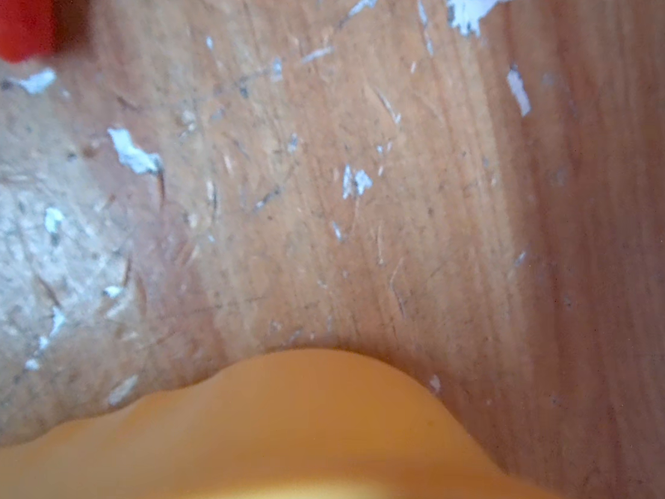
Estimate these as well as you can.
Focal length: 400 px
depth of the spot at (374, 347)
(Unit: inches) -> 3.8
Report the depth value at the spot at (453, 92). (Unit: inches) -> 3.6
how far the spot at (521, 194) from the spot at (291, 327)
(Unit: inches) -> 2.5
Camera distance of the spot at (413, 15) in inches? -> 3.6
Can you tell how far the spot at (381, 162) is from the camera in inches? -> 3.7
